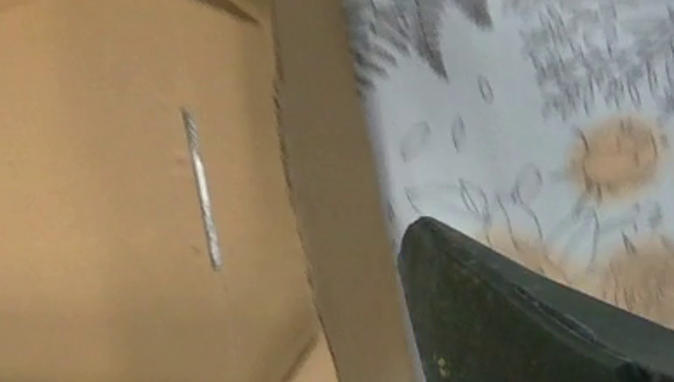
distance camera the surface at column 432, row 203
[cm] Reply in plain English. The surface at column 432, row 203 appears at a camera distance of 24.5 cm.
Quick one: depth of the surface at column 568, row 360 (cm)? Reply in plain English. The surface at column 568, row 360 appears at a camera distance of 9.2 cm.
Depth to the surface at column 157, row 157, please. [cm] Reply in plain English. The estimated depth of the surface at column 157, row 157 from the camera is 28.1 cm.
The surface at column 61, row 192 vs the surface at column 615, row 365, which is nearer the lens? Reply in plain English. In the depth comparison of the surface at column 61, row 192 and the surface at column 615, row 365, the closer one is the surface at column 615, row 365.
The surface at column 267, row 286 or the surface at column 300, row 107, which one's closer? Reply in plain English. The nearer to the camera, of the surface at column 300, row 107 and the surface at column 267, row 286, is the surface at column 300, row 107.
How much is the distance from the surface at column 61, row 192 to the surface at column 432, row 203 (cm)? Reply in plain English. The surface at column 61, row 192 and the surface at column 432, row 203 are 15.3 cm apart.
